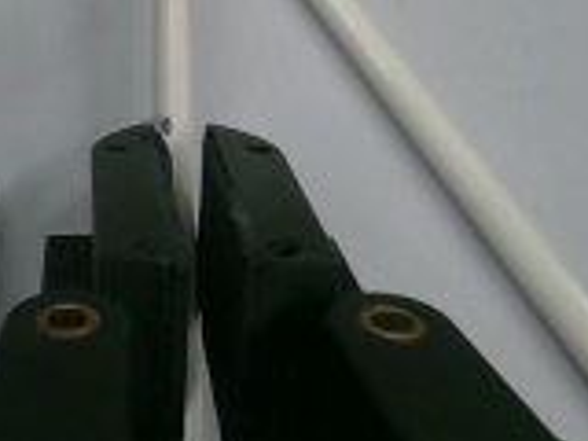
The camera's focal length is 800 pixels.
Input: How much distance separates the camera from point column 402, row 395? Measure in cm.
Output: 6.7 centimetres
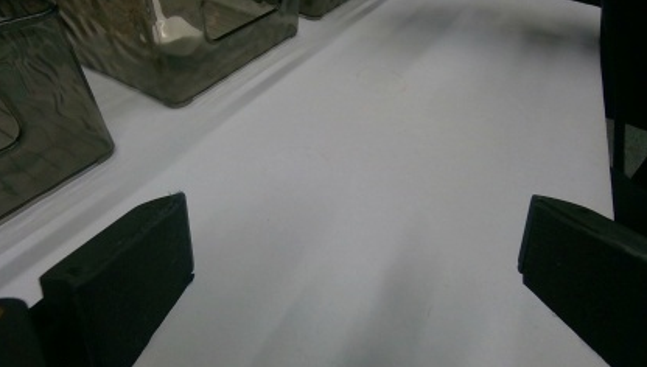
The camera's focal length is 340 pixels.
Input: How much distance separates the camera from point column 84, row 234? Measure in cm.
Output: 15.9 centimetres
